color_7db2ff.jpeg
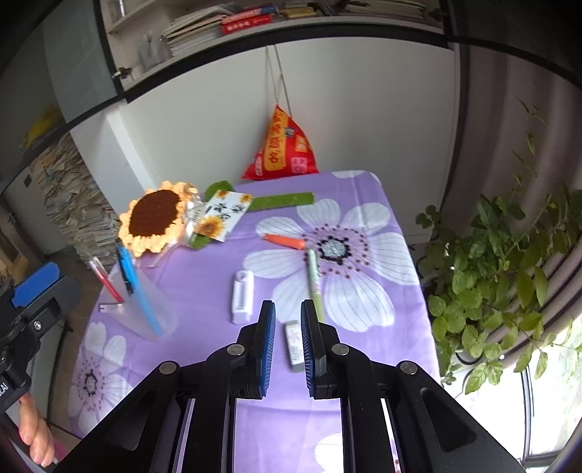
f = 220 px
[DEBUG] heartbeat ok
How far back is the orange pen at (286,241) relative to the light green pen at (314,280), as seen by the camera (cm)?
~4.9 centimetres
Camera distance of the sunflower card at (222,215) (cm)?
~38.2 centimetres
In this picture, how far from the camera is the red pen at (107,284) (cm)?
~22.6 centimetres
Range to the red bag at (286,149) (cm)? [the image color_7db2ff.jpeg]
~48.4 centimetres
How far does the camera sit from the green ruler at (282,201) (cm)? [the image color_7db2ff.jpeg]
~39.5 centimetres
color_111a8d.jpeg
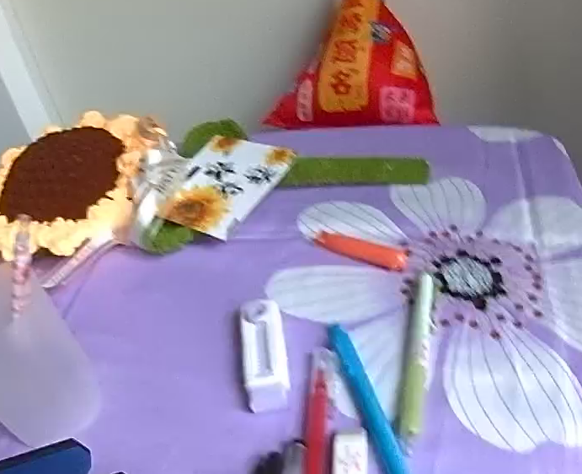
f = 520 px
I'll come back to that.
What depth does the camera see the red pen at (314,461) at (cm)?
~23.9 centimetres
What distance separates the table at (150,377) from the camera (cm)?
~30.9 centimetres
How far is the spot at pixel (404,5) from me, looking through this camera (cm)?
~61.1 centimetres
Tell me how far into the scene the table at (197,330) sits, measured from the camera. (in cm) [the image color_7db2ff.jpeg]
~27.0 centimetres
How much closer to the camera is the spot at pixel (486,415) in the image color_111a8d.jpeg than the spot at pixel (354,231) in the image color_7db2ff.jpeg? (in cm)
8.6 centimetres
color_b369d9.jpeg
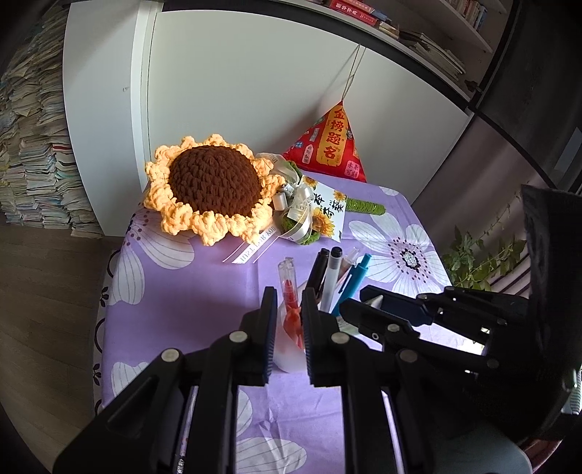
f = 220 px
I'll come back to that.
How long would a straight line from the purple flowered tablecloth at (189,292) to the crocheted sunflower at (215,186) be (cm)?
~13.1 centimetres
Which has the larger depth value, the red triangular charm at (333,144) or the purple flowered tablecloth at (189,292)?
The red triangular charm
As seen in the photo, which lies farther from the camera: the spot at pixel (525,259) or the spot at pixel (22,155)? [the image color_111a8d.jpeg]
The spot at pixel (22,155)
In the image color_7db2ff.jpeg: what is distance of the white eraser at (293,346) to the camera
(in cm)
~22.9 centimetres
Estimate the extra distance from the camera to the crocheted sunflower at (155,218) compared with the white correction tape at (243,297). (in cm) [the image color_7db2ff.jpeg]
~9.1 centimetres
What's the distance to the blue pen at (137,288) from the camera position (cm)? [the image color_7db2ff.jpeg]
~21.6 centimetres
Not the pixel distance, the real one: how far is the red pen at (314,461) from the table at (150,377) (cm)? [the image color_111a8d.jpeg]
~12.6 centimetres
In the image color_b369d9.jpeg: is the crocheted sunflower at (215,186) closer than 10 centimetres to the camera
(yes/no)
No
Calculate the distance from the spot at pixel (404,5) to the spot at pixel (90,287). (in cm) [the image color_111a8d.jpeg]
~50.2 centimetres
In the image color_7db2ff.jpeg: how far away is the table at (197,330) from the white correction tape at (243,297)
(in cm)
~8.2 centimetres
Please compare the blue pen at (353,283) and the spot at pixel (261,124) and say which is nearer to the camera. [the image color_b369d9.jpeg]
The blue pen at (353,283)
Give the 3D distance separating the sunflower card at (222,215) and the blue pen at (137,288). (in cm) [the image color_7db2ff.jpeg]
~20.6 centimetres
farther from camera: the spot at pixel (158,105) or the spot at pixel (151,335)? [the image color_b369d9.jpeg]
The spot at pixel (158,105)
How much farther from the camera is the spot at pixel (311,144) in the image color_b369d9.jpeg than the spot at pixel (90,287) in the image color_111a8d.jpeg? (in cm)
10.8 centimetres
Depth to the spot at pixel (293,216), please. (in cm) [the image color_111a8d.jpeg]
~41.3 centimetres
